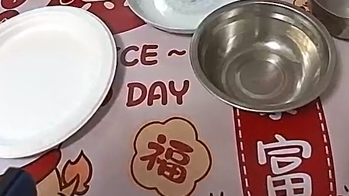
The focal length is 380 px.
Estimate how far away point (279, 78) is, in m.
0.423
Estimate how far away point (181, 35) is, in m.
0.475
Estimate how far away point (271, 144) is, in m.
0.372
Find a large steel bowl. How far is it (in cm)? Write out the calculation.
Location: (263, 54)
Endpoints: (189, 55), (337, 55)
Apparent size = 337 − 189 = 148 px
Real size ≈ 15.5 cm
Distance = focal length × real size ÷ apparent size = 380 × 15.5 ÷ 148 = 39.8 cm
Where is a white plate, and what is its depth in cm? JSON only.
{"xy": [33, 81], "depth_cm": 44.3}
